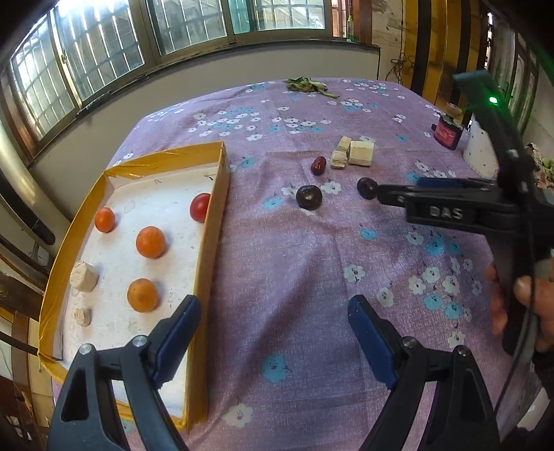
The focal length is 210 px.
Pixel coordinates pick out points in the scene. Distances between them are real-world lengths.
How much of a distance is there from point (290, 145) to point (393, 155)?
16.1 cm

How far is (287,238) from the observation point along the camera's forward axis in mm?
209

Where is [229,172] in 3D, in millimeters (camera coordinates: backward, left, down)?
(-265, 58, -86)

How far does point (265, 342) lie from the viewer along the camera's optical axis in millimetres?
155

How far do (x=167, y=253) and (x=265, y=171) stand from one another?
154mm

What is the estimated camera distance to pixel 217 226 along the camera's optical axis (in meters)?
0.207

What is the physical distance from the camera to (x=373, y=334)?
8.4cm

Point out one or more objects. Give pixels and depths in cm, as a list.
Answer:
- tomato (200, 207): 21.5 cm

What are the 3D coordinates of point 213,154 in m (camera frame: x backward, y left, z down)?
(-0.271, 0.083, -0.116)

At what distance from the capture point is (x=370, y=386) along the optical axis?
125 mm

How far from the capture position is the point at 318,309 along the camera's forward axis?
168mm

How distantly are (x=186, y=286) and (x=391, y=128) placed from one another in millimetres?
424

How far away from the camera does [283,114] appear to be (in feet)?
1.209

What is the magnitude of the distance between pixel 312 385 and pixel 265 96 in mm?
562

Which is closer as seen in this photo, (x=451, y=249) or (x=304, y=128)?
(x=451, y=249)

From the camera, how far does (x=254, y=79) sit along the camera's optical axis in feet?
3.191

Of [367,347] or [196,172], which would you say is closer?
[367,347]

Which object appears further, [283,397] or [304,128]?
[304,128]
